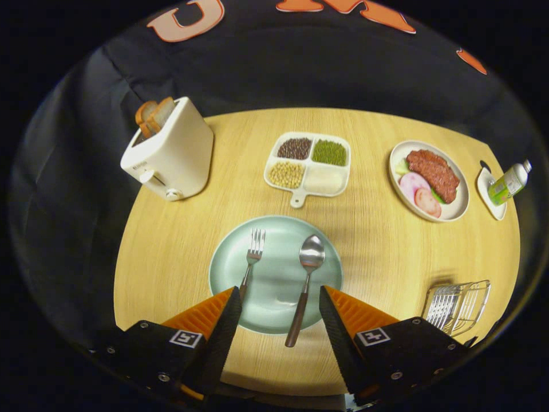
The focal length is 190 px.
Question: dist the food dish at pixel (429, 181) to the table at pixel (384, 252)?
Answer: 19.2 cm

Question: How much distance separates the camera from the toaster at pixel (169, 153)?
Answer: 27.0 cm

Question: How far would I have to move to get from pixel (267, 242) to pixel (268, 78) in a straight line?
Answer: 54.1 cm

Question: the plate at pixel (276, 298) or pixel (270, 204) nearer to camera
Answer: the plate at pixel (276, 298)

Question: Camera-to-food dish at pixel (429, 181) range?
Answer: 27.6 cm

